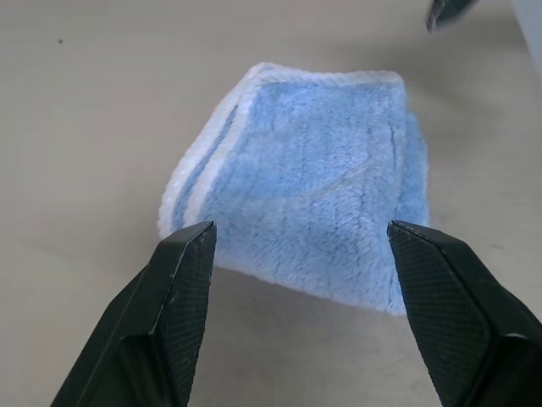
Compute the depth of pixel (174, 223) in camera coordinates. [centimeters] Around 17.2 centimeters
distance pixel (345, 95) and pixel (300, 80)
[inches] Around 1.3 inches
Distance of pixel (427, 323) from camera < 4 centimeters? No
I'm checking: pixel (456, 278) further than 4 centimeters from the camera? Yes
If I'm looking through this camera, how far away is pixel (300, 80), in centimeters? Around 23.1 centimeters
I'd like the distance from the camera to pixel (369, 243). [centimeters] Around 15.4 centimeters
